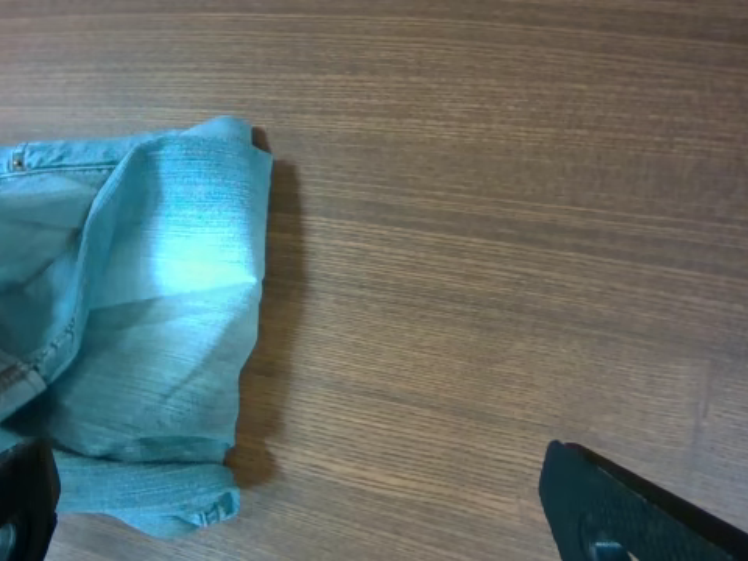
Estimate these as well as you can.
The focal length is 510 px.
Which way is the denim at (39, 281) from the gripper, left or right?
left

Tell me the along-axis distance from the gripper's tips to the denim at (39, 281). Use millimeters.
193

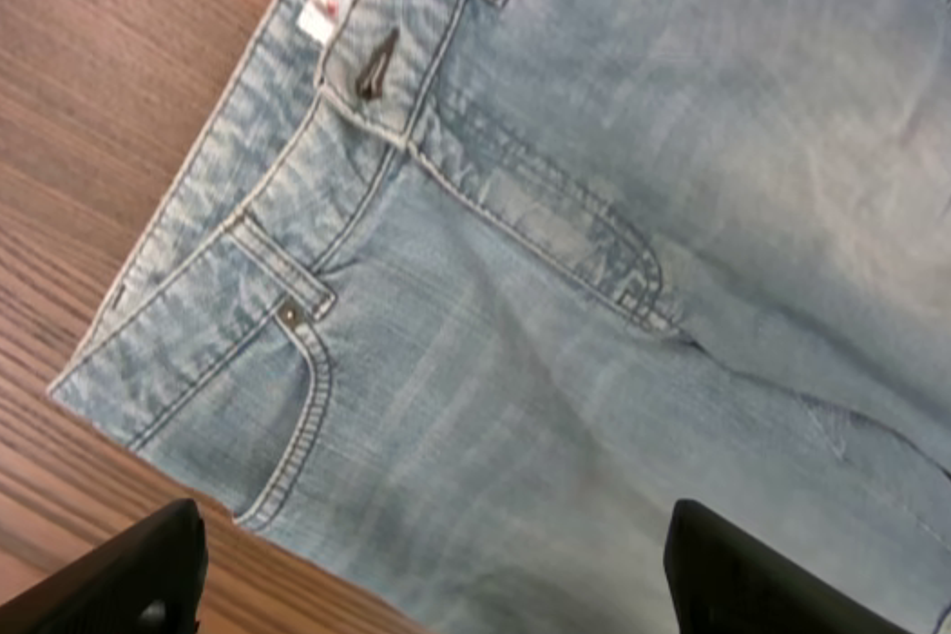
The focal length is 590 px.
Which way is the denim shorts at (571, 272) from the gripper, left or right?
right

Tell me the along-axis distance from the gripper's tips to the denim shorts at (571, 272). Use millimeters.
187

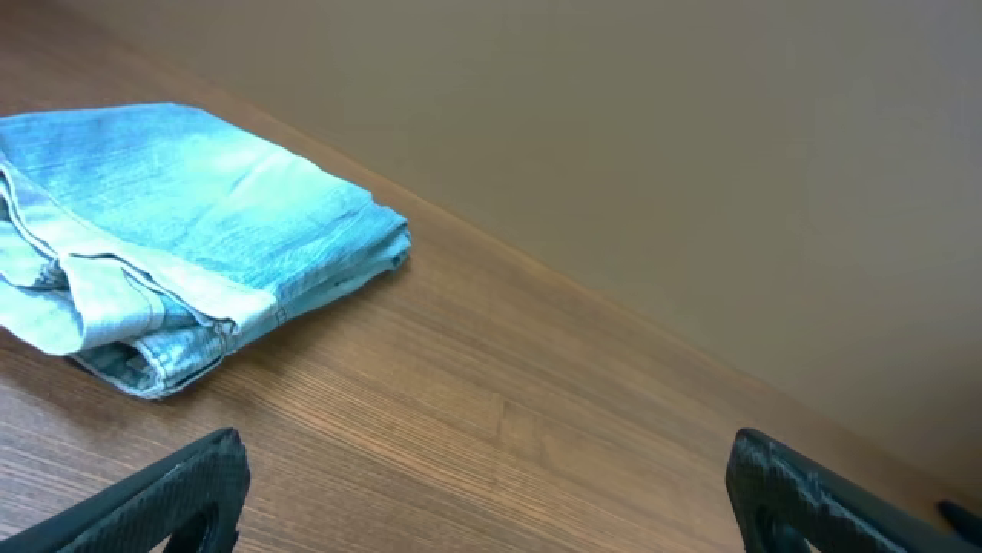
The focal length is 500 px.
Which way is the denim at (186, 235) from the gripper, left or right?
left

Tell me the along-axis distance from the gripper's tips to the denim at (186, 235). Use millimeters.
229

